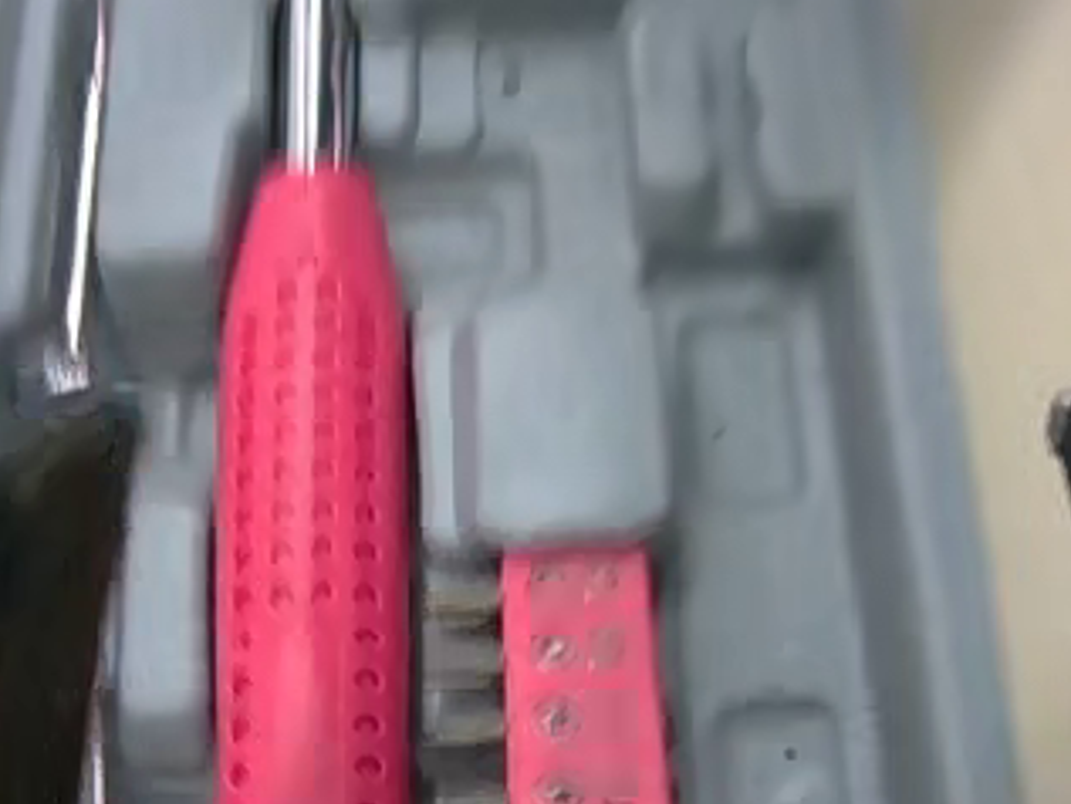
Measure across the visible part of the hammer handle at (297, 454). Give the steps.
True span ≈ 2.3 cm
Opposite edges: (217, 454), (417, 454)
Span in the image = 417 - 217 = 200 px
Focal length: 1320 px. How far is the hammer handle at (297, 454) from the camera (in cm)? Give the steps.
Distance = focal length × true span / span in the image = 1320 × 2.3 / 200 = 15.2 cm
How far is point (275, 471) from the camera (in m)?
0.148
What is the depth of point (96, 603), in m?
0.088
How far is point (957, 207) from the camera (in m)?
0.184
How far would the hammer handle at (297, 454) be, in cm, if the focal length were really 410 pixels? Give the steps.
Distance = focal length × true span / span in the image = 410 × 2.3 / 200 = 4.7 cm
